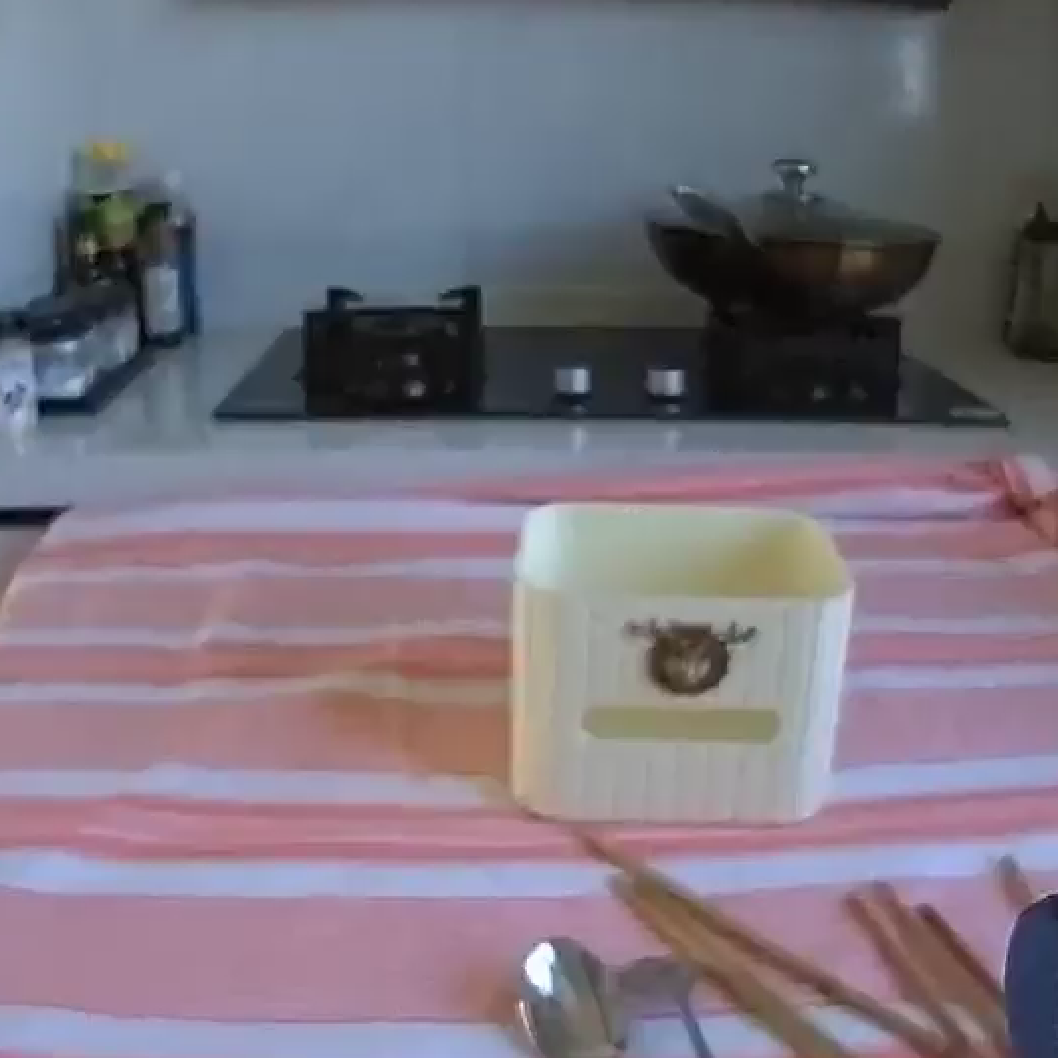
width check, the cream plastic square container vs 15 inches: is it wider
No
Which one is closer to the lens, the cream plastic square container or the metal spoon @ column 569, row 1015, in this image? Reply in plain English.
I'd say the metal spoon.
